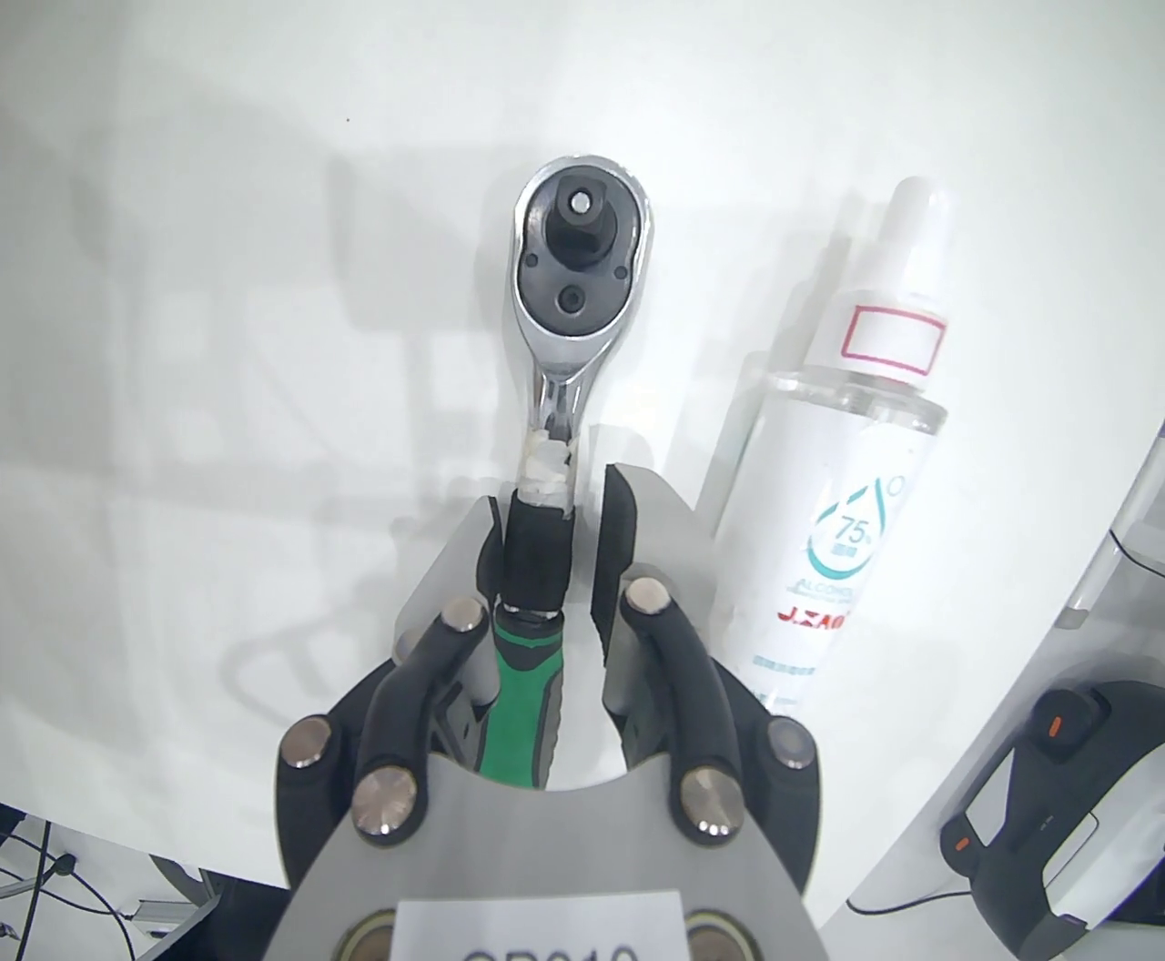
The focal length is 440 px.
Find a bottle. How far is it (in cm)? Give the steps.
Position in the image: (843, 431)
Edge pixels: (762, 402), (916, 478)
Apparent size = √((916 − 762)² + (478 − 402)²) = 172 px
Physical size ≈ 3.7 cm
Distance from the camera = focal length × physical size ÷ apparent size = 440 × 3.7 ÷ 172 = 9.5 cm
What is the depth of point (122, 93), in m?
0.098
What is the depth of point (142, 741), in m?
0.159
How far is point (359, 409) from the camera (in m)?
0.124
